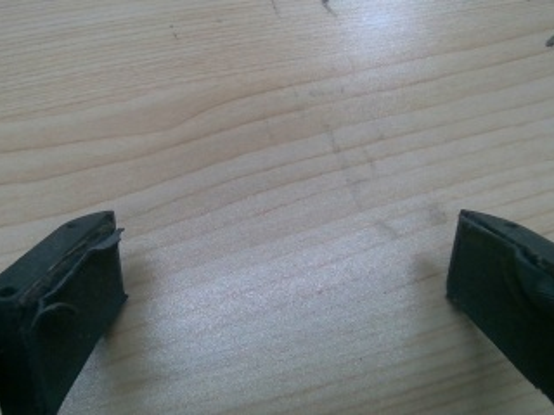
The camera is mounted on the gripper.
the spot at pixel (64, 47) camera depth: 139 mm
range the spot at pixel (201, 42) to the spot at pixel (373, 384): 131 mm
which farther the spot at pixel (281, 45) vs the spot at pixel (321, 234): the spot at pixel (281, 45)
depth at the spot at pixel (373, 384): 93 mm
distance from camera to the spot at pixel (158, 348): 93 mm
